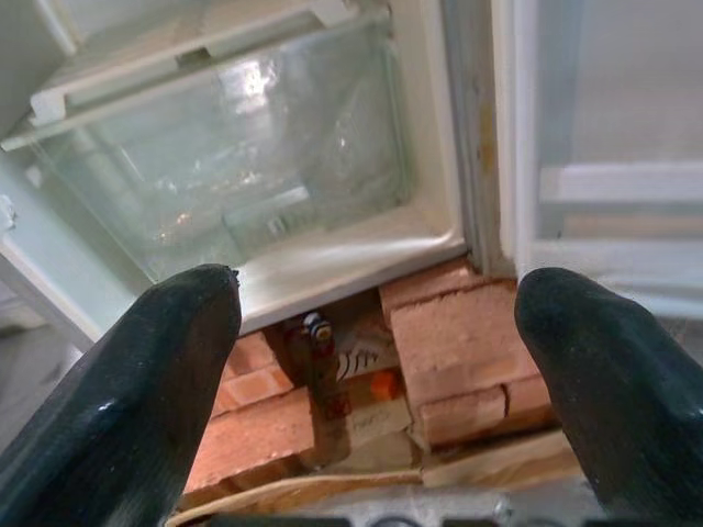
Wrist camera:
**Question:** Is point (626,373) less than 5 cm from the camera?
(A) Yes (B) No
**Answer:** (B)

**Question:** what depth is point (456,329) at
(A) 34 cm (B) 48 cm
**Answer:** (B)

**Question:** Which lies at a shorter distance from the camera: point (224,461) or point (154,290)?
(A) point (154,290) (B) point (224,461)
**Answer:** (A)

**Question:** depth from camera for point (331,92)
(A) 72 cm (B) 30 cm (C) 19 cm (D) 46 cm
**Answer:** (D)

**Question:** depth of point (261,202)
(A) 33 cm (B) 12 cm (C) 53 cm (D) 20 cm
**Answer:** (C)

